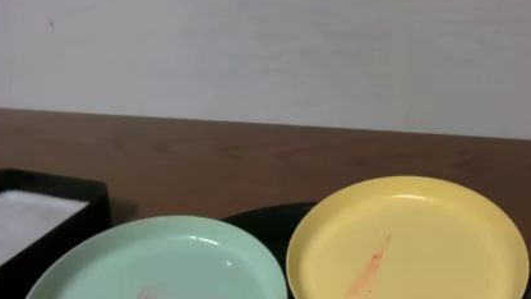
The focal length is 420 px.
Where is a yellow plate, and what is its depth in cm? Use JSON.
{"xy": [407, 257], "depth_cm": 33.8}
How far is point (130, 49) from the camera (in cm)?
66.6
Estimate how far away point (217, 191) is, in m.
0.50
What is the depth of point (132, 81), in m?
0.70
